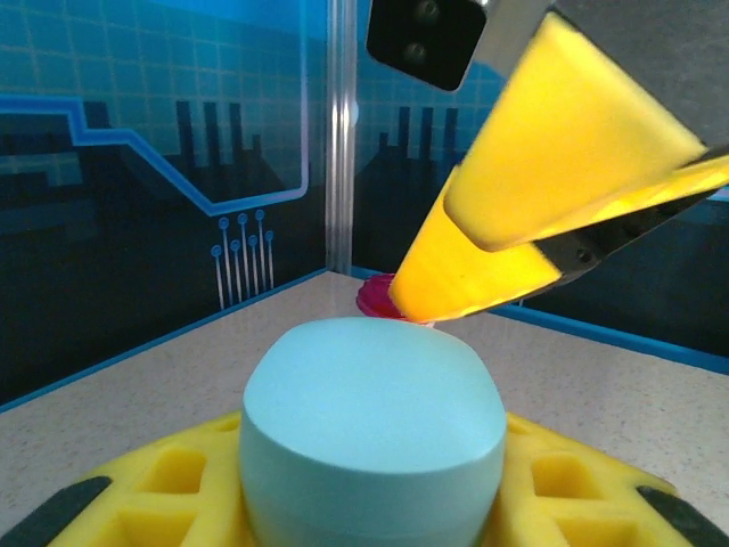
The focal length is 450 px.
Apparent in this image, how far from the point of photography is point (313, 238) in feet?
2.789

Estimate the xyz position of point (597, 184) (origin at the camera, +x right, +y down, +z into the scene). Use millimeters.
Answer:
(39, -15, 73)

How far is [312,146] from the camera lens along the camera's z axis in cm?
79.2

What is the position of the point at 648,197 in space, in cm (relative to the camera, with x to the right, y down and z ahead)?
(5.5, -1.4, 8.4)

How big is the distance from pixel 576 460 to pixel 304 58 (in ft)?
2.558

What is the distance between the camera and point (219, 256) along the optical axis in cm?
67.1

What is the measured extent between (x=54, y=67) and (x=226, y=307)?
0.378 m

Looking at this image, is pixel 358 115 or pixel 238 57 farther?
pixel 358 115

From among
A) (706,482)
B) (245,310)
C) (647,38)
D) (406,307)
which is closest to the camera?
(647,38)

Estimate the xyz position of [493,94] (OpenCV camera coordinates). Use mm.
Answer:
(197, -272, 672)

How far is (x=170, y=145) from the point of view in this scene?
1.864 ft

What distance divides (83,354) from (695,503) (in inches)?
25.01

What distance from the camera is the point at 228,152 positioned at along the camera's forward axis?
0.647 metres

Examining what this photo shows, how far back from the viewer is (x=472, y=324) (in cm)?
64.6

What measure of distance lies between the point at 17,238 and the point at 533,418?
558mm

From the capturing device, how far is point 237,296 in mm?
718

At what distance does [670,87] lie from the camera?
0.070 meters

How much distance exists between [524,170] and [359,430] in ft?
0.174

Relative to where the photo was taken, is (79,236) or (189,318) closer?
(79,236)

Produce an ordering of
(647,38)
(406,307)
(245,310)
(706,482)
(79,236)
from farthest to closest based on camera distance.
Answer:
(245,310)
(79,236)
(706,482)
(406,307)
(647,38)

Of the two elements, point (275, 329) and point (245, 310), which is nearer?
point (275, 329)

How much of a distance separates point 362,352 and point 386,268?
794 mm

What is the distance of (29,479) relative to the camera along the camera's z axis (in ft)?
1.171
